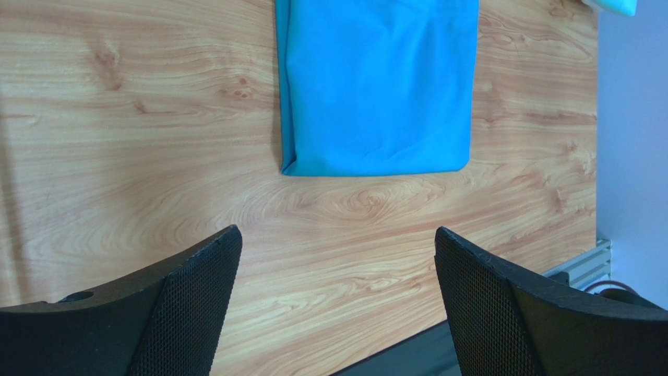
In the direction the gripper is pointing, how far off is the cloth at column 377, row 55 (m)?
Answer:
I'd say 0.223m.
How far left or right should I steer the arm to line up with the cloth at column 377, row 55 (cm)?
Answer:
About 3.5cm to the right, I think.
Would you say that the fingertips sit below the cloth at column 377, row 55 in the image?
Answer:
Yes.
